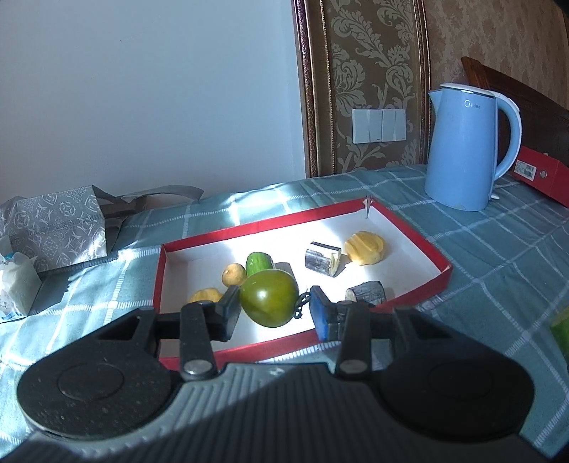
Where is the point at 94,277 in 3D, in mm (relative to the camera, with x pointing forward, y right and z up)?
(324, -271, -78)

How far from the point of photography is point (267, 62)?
565mm

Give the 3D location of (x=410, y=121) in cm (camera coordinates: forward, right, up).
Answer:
(64.0, 37.9, 29.5)

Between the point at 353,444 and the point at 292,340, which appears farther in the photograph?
the point at 292,340

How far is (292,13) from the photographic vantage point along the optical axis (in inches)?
17.67

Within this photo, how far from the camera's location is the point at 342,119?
595 millimetres

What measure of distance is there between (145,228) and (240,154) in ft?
1.06

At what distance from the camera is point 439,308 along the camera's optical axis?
0.24 metres

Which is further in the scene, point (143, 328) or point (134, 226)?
point (134, 226)

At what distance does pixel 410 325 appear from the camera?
77 millimetres

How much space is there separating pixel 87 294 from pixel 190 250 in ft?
0.56

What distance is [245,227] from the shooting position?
1.185 ft

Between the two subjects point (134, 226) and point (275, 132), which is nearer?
point (134, 226)

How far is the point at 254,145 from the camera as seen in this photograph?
2.158 feet

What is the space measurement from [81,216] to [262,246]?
0.30 metres

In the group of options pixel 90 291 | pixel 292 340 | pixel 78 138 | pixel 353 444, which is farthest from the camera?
pixel 78 138

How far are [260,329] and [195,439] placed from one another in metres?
0.21

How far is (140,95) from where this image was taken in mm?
527

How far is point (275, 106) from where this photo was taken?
624 millimetres

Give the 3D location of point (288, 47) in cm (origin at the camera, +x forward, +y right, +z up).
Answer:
(52.8, 3.0, 42.2)

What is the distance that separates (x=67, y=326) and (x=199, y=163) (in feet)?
1.64

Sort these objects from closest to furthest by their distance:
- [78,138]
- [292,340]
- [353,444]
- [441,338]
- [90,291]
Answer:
[353,444], [441,338], [292,340], [90,291], [78,138]

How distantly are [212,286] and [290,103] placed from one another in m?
0.50
